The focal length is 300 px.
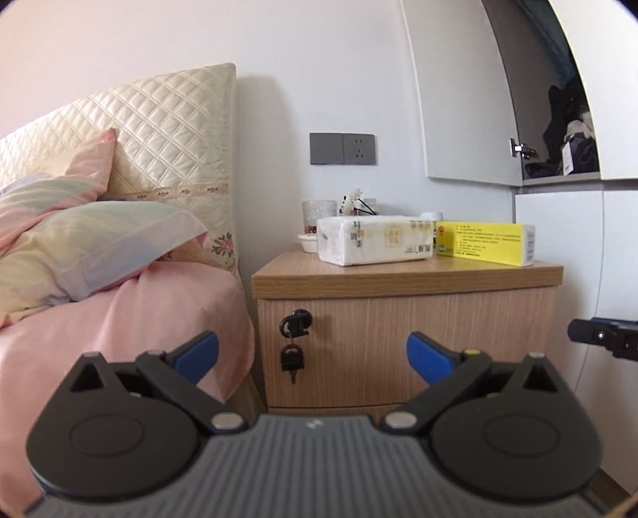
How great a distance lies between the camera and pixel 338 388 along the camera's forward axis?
0.331 metres

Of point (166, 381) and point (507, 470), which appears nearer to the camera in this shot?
point (507, 470)

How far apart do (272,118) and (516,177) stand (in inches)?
29.70

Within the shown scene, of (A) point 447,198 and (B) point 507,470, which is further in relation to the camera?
(A) point 447,198

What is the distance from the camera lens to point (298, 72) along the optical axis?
687 mm

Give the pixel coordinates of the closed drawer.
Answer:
[400,342]

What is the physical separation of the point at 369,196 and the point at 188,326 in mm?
586

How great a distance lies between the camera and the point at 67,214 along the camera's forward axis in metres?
0.274

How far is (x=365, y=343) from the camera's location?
0.322 metres

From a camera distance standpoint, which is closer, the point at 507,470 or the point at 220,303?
the point at 507,470

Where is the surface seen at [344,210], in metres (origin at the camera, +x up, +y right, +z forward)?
(0.127, 0.064, 0.672)

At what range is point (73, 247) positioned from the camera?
0.838 feet

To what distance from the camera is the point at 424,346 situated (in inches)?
4.75

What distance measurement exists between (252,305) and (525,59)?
1.269 meters

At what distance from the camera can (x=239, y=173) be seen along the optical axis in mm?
717

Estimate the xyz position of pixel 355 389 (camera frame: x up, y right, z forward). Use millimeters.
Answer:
(-149, 47, 331)

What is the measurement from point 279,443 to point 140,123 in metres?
0.745

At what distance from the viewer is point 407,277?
0.988 feet
